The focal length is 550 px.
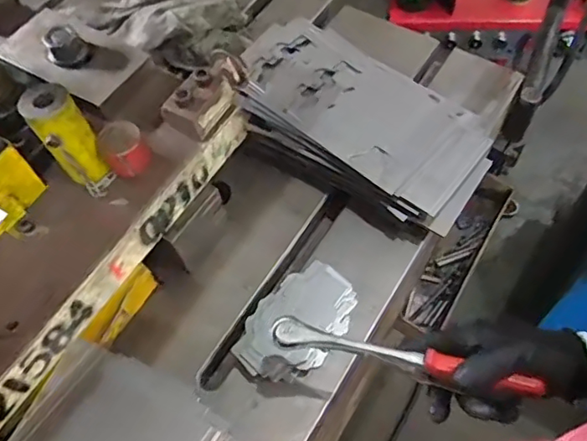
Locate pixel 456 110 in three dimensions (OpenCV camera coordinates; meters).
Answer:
(0.195, -0.132, 0.640)

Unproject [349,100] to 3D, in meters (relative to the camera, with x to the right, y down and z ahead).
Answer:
(0.067, -0.144, 0.648)

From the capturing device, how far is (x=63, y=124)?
46.8 cm

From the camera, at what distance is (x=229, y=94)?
0.543 meters

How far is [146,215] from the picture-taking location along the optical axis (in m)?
0.515

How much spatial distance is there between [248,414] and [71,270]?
0.700 feet

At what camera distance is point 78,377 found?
48.2cm

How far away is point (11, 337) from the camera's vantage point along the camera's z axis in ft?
1.552

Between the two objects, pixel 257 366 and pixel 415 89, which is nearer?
pixel 257 366

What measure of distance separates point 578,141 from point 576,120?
10.2cm

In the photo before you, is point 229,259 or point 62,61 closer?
point 62,61

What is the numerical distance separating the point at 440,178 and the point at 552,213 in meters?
1.408

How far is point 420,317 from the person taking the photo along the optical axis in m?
0.863

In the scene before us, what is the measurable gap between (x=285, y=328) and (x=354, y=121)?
0.907 ft

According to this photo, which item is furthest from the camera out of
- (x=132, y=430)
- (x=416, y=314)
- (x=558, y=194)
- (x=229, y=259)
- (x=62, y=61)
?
(x=558, y=194)

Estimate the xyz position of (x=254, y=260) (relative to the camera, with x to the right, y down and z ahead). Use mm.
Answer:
(-45, 45, 629)

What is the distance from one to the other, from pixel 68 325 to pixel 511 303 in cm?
107.9

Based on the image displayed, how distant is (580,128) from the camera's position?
5.343ft

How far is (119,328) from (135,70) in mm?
265

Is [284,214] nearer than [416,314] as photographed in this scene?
Yes

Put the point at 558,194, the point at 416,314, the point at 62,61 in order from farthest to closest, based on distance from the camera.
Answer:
the point at 558,194
the point at 416,314
the point at 62,61

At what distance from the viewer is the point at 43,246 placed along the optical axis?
50.3cm

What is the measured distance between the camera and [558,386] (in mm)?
406
